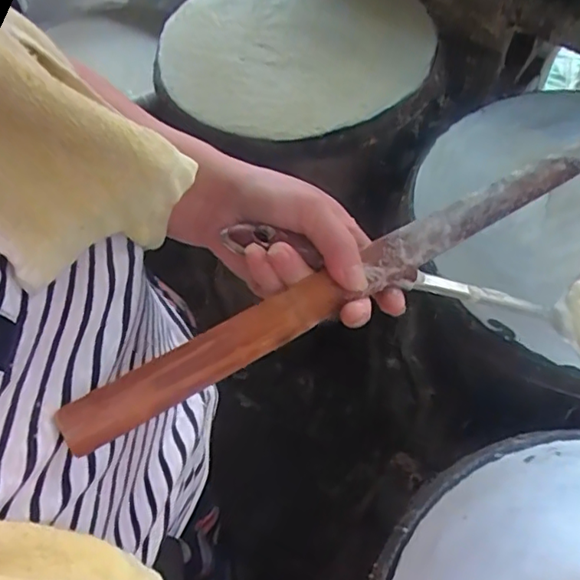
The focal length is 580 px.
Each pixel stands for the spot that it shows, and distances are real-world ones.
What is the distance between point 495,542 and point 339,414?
3.066ft

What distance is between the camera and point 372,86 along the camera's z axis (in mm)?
734

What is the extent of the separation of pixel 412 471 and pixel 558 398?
18.34 inches

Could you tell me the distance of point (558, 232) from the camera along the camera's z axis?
62.3 cm

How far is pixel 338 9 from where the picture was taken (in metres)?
0.821

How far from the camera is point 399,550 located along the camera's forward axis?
46.6cm

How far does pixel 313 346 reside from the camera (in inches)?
47.59

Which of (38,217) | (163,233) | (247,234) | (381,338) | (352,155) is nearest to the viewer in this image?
(38,217)

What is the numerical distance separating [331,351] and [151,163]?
3.131ft

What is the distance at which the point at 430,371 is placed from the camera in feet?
2.472

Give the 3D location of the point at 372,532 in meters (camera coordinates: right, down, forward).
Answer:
(0.177, 0.518, 1.256)

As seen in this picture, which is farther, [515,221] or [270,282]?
[515,221]

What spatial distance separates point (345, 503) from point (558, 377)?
2.917 ft

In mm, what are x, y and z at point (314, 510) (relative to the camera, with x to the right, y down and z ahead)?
(55, 492, 1313)

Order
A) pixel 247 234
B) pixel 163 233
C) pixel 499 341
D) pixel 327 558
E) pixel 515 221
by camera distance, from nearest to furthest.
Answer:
pixel 247 234 < pixel 163 233 < pixel 499 341 < pixel 515 221 < pixel 327 558

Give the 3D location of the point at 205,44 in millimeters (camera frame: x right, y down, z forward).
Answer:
(-116, -337, 783)

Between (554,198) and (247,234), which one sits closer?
(247,234)

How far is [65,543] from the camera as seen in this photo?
0.263 meters

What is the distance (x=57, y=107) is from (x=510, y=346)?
1.514 feet

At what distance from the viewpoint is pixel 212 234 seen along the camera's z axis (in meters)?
0.355

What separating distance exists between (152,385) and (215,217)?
110 mm

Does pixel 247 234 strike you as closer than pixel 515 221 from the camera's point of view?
Yes

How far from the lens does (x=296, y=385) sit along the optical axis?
4.679ft
